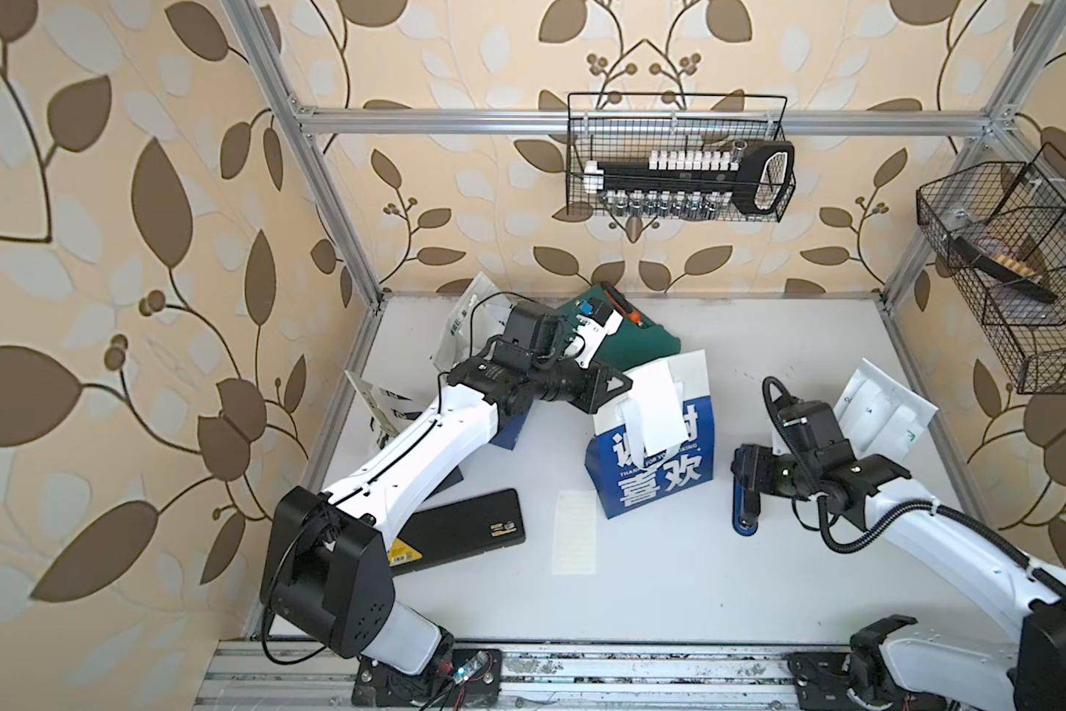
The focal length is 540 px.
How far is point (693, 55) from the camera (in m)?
0.870
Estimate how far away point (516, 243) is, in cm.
115.5
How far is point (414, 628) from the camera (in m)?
0.598
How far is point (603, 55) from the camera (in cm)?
86.6
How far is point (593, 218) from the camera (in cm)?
110.7
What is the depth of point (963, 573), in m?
0.497
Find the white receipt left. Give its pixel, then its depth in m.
(570, 547), 0.881 m
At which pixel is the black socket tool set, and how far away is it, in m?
(749, 179), 0.853 m
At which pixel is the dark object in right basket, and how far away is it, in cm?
(987, 266), 75.9 cm
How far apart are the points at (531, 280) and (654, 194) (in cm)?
44.5
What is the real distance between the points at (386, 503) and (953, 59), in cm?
103.8
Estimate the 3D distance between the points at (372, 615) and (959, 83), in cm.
111.9
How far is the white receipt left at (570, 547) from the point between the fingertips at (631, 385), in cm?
29.7
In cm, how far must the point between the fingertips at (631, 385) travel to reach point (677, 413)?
8.7
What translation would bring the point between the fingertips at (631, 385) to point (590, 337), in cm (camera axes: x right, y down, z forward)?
-5.8, -6.7, -7.2
